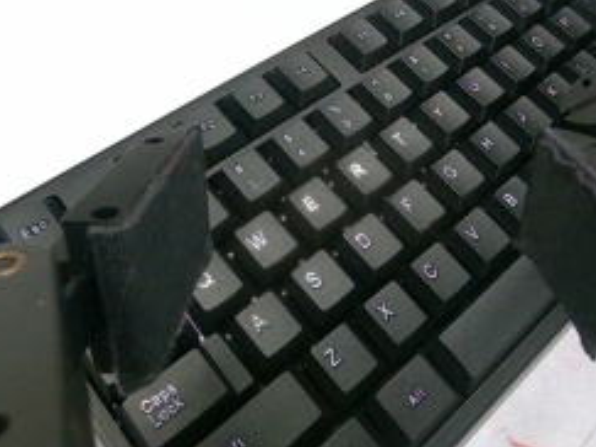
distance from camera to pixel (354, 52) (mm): 184
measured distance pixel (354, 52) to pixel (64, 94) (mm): 103
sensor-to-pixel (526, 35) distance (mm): 193
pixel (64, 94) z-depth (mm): 192
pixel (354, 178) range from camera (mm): 160
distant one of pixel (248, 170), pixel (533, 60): pixel (533, 60)
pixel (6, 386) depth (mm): 59
